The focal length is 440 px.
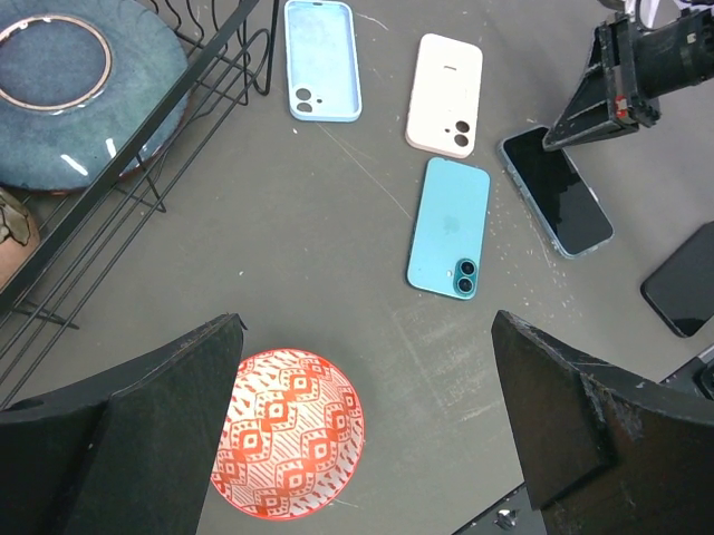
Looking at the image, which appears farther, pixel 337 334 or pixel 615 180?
pixel 615 180

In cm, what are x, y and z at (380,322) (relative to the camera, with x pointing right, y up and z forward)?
(1.7, -5.1, 40.8)

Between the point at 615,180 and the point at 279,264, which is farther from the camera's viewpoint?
the point at 615,180

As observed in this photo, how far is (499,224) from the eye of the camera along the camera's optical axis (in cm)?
45.9

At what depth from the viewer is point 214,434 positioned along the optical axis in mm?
125

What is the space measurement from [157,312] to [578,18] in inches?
24.48

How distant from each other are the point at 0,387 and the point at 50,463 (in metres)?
0.375

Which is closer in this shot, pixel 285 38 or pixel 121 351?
pixel 121 351

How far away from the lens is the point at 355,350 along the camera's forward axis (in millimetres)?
397

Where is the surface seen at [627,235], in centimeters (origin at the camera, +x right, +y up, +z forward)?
(29.6, 3.6, 48.3)

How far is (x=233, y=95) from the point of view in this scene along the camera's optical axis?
17.67 inches

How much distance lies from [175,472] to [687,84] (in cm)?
48.1

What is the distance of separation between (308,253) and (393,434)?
0.594 feet

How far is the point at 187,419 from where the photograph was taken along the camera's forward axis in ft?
0.349

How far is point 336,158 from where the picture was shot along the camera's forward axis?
0.449m

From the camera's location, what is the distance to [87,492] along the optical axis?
6.9 centimetres

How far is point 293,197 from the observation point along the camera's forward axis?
429 mm

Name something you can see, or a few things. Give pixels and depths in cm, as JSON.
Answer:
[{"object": "red patterned bowl", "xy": [287, 447], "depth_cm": 35.4}]
